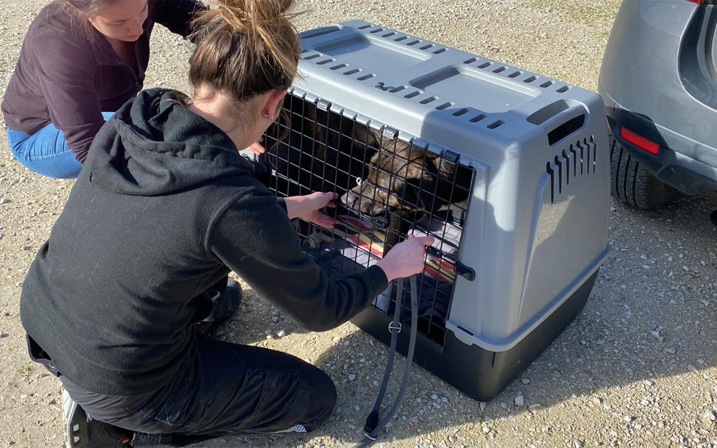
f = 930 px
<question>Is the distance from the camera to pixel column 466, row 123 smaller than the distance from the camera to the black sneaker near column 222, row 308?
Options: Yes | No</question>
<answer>Yes</answer>
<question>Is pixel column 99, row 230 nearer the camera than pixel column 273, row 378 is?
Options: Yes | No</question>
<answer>Yes</answer>
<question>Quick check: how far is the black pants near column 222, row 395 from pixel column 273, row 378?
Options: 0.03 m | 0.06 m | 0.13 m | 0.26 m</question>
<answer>0.13 m</answer>
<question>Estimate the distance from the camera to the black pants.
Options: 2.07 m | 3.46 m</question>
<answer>2.07 m</answer>
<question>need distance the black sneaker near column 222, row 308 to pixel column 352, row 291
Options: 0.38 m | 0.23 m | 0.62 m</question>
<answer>0.62 m</answer>
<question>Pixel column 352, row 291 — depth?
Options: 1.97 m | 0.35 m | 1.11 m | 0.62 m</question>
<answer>1.97 m</answer>
